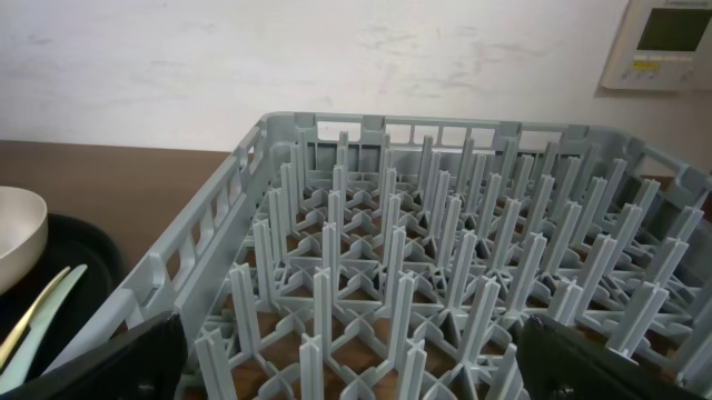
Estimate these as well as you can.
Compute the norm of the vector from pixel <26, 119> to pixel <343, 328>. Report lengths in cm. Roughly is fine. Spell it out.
Seventy-one centimetres

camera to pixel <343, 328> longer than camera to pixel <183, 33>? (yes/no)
No

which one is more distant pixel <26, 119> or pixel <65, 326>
Pixel <26, 119>

